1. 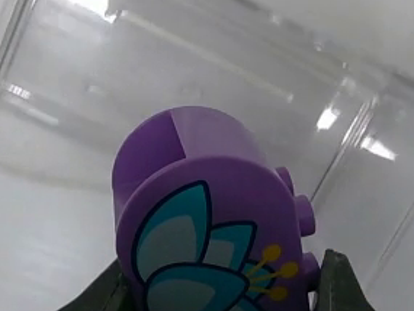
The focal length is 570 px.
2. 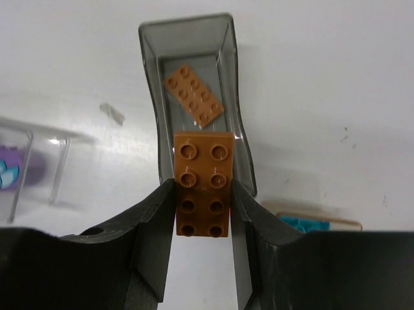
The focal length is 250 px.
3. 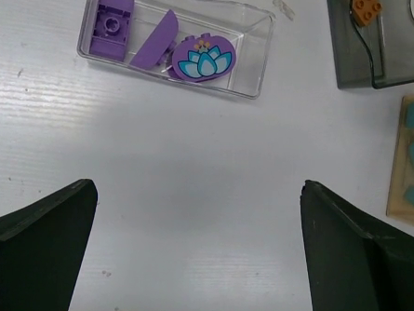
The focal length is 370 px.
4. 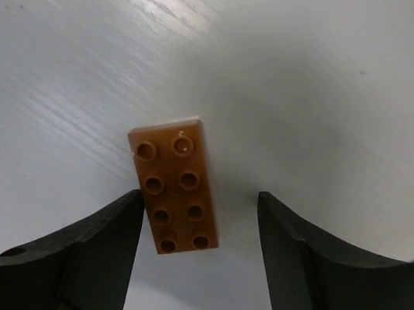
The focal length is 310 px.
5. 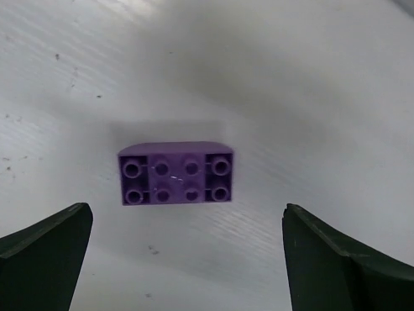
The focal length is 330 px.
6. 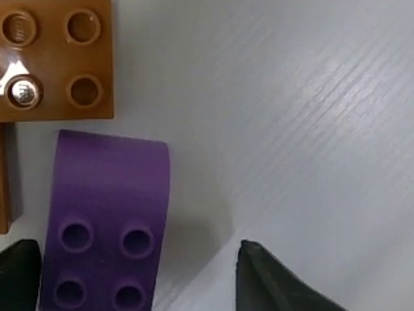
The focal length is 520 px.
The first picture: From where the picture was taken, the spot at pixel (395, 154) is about 25.4 cm away.
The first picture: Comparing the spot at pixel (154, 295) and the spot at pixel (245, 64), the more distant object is the spot at pixel (245, 64).
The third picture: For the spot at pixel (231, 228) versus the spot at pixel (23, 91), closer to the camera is the spot at pixel (23, 91).
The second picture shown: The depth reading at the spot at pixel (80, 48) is 26.9 cm.
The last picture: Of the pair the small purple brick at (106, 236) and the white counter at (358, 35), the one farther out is the white counter.
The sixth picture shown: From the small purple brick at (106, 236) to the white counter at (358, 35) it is 9.3 cm.
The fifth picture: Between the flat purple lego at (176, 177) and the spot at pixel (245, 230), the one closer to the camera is the flat purple lego at (176, 177).
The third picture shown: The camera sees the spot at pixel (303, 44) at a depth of 40.7 cm.
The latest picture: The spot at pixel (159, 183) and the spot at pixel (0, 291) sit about 4.7 cm from each other.
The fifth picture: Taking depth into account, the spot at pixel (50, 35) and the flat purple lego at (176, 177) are 9.8 cm apart.
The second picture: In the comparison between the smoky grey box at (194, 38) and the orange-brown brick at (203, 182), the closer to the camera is the orange-brown brick.
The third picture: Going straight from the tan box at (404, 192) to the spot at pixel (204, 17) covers 32.9 cm.
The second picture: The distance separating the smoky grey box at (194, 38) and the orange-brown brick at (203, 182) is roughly 16.1 cm.
